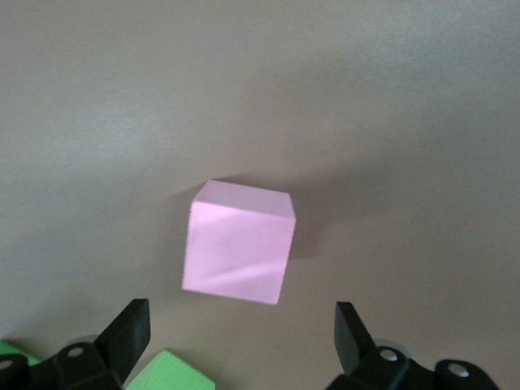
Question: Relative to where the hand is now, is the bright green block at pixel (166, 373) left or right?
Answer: left

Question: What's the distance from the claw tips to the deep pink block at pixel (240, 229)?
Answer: about 4.9 cm

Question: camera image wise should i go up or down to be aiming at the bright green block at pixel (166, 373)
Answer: down

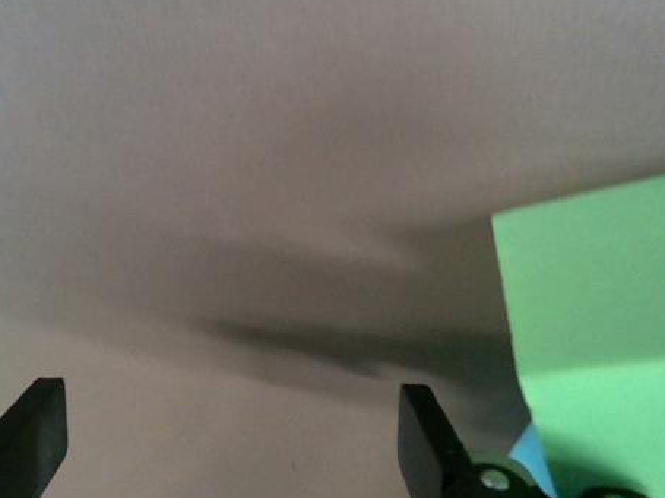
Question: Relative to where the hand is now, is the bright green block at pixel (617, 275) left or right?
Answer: right

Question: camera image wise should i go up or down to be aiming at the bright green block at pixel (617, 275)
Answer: up

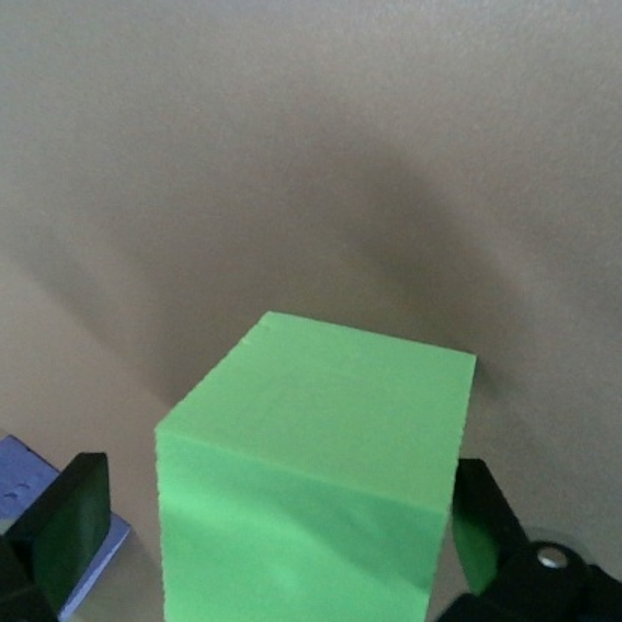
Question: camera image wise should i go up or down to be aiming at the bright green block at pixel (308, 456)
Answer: up

